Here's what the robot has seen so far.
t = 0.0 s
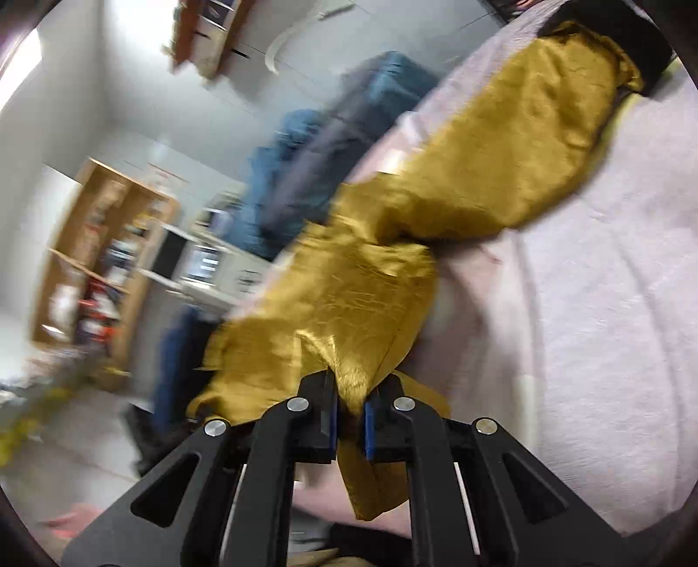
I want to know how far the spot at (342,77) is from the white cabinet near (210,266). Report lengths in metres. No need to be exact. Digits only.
1.4
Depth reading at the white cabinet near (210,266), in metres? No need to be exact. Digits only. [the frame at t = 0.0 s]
1.5
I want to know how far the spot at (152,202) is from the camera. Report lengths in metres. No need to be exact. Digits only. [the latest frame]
1.5
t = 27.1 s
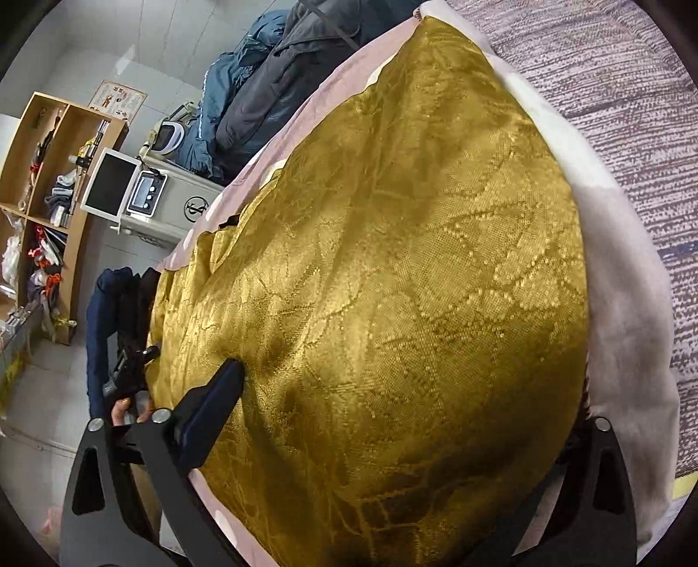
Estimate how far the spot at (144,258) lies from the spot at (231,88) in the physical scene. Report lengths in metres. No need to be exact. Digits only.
1.2
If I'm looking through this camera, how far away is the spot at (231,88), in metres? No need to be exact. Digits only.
1.1
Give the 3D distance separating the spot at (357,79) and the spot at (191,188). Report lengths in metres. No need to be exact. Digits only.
1.3
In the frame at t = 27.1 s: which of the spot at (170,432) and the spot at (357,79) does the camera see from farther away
spot at (357,79)
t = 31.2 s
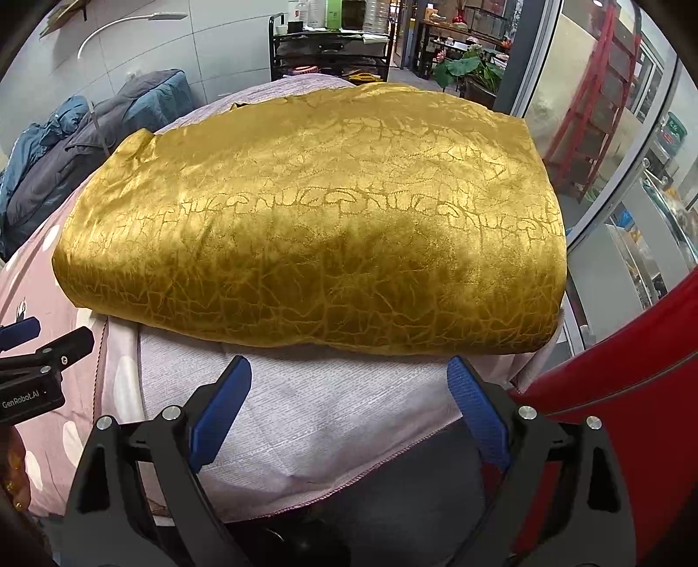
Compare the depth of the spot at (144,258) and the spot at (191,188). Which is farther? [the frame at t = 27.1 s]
spot at (144,258)
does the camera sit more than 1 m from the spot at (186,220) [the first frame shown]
Yes.
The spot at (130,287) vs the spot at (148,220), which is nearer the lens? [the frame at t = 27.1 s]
spot at (130,287)
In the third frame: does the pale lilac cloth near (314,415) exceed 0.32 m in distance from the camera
No.
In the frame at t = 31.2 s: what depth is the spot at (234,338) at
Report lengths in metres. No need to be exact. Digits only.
0.2
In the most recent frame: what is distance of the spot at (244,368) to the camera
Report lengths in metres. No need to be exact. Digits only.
0.1
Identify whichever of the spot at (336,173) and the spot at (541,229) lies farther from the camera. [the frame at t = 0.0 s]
spot at (336,173)
